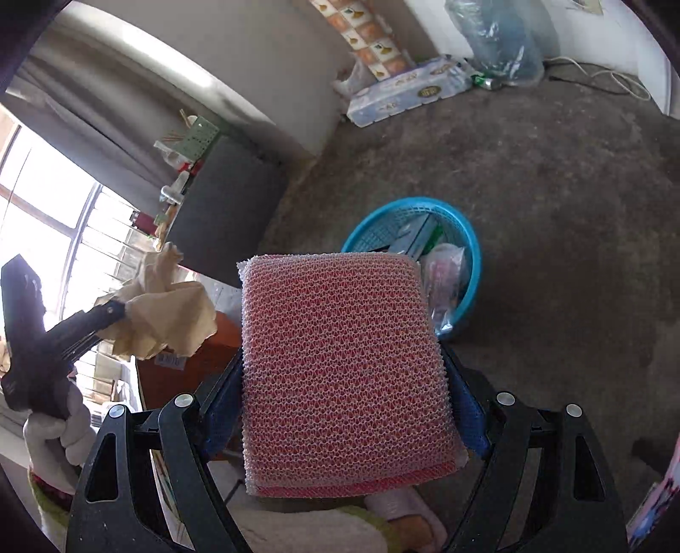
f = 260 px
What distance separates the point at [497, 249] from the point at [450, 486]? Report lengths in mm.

about 526 mm

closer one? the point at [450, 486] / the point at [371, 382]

the point at [371, 382]

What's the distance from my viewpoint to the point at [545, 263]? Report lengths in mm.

about 433 mm

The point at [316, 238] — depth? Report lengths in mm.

about 871 mm

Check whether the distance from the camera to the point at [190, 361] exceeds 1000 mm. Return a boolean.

false

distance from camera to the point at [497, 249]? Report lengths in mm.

about 509 mm

